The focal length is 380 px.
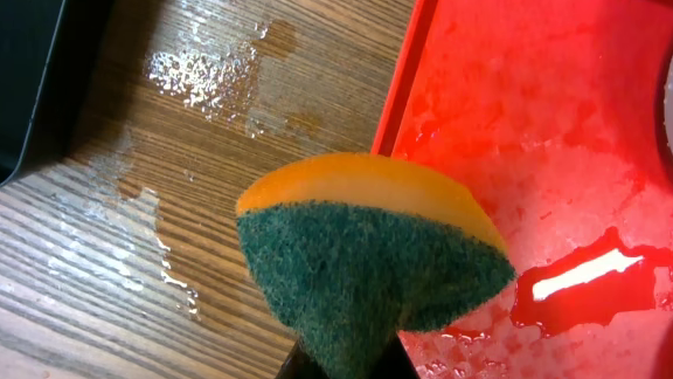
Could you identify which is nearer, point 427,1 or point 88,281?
point 427,1

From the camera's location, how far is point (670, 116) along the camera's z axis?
0.203 m

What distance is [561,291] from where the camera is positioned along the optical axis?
0.752 ft

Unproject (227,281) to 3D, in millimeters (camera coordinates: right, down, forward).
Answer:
(-64, 54, 223)

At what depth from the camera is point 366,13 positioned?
0.664 ft

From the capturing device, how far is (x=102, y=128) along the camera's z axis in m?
0.208

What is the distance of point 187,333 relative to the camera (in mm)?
228

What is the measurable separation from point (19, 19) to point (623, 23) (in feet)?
1.048

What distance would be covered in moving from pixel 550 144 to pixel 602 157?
33 millimetres

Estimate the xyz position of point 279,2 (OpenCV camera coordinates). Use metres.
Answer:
(-0.030, -0.098, 0.200)

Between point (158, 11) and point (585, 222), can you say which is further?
point (585, 222)

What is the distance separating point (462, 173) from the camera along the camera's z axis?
216 mm

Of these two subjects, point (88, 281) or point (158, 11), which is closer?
point (158, 11)

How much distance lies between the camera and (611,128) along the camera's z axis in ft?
0.702

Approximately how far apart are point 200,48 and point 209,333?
16.3 cm

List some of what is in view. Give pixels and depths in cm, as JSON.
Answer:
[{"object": "green-orange sponge", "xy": [368, 264], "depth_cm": 7.1}]

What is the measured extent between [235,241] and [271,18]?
12.4 cm

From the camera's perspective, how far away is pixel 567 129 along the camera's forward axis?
0.700 ft
